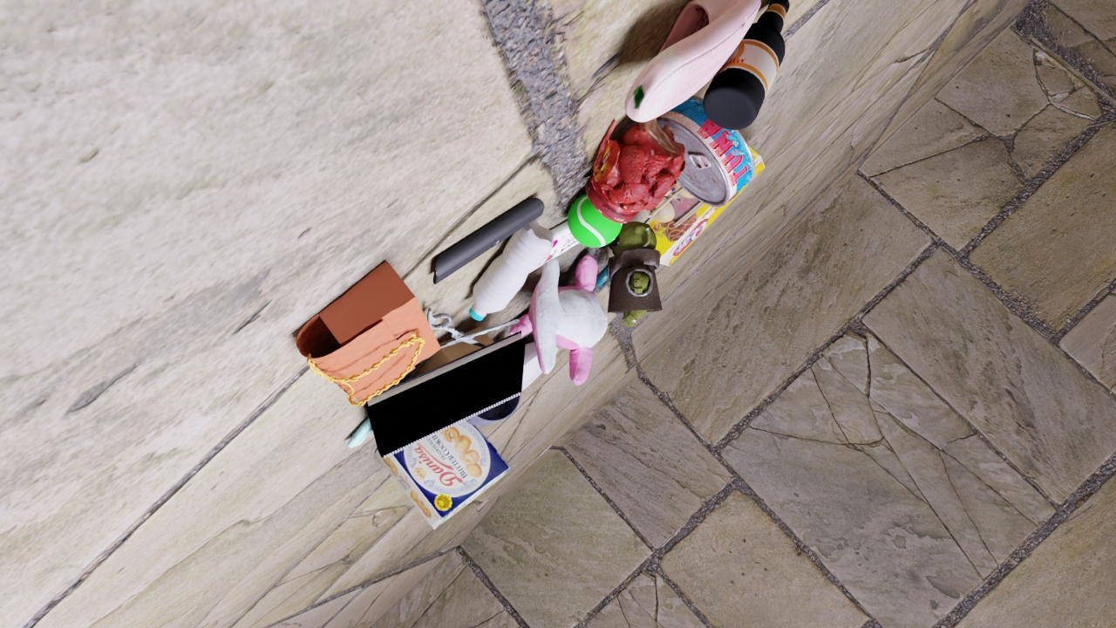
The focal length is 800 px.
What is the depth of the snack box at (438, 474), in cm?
119.2
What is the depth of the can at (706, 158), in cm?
93.0
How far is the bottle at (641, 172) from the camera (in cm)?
88.5
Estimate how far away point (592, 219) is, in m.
0.919
